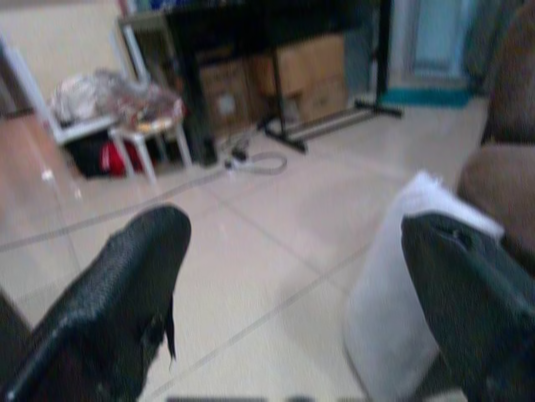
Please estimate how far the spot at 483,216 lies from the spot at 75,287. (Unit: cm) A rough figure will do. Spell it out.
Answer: Fifty-three centimetres
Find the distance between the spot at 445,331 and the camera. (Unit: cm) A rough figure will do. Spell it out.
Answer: Eight centimetres
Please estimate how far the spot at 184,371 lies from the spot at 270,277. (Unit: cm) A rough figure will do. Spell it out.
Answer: Thirty-three centimetres
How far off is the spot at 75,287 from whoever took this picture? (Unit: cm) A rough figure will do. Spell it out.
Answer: Six centimetres
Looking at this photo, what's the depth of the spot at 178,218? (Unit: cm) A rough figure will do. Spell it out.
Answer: Nine centimetres
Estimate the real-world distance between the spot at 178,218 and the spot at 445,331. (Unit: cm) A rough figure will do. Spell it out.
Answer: Seven centimetres
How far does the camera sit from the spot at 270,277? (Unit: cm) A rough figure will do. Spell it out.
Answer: Ninety-six centimetres
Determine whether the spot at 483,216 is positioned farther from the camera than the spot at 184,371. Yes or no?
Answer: No
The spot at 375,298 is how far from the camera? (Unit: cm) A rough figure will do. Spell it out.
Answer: Sixty-one centimetres
